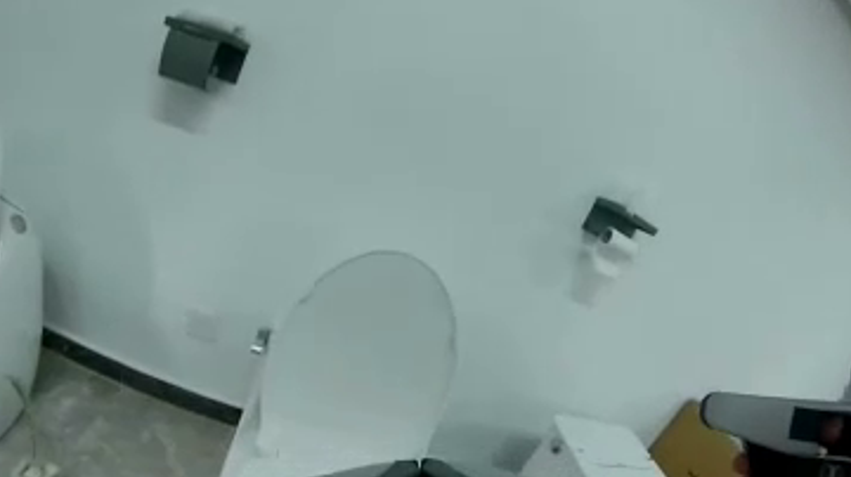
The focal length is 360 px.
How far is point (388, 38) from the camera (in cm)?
71.7
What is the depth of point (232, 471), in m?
0.53
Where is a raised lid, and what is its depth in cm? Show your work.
Location: (348, 360)
Edge pixels: (271, 350), (455, 360)
Span in pixels = sqrt((455 - 271)^2 + (360 - 350)^2) = 184 px
Physical span: about 34.2 cm
Distance from the camera = focal length * physical span / span in pixels = 360 * 34.2 / 184 = 66.9 cm
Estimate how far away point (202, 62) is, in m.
0.62
